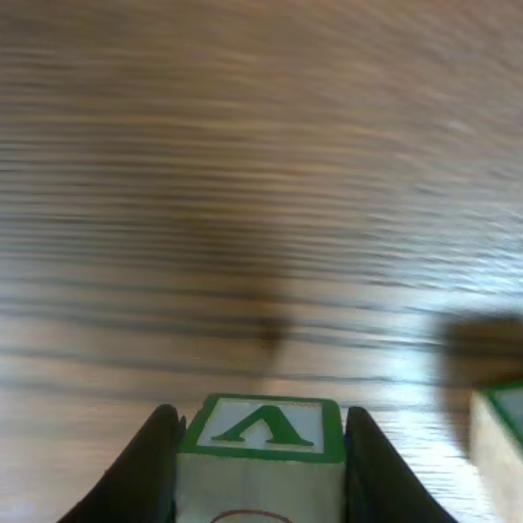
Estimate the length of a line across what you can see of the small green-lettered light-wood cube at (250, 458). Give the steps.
True size ≈ 2.7 cm
Edge pixels: (177, 458), (343, 458)
Apparent size = 343 - 177 = 166 px
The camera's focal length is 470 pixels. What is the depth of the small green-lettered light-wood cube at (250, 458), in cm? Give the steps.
Distance = focal length · true size / apparent size = 470 · 2.7 / 166 = 7.6 cm
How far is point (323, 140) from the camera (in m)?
0.097
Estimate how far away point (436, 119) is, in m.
0.096
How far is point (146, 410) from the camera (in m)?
0.122
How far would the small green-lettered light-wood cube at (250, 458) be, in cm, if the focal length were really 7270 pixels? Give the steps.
Distance = focal length · true size / apparent size = 7270 · 2.7 / 166 = 118.2 cm
